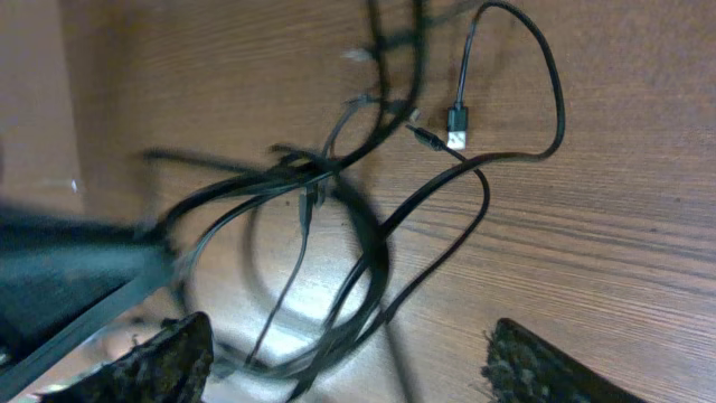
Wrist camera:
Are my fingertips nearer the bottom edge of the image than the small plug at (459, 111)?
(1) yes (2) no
(1)
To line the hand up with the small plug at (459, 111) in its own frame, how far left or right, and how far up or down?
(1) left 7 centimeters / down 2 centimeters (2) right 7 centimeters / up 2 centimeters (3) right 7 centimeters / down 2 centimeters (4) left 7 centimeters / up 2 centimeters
(2)
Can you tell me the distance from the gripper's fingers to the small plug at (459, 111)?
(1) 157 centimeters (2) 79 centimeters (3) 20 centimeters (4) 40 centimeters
(3)
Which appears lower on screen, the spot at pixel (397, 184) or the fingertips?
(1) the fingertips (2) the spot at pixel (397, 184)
(1)
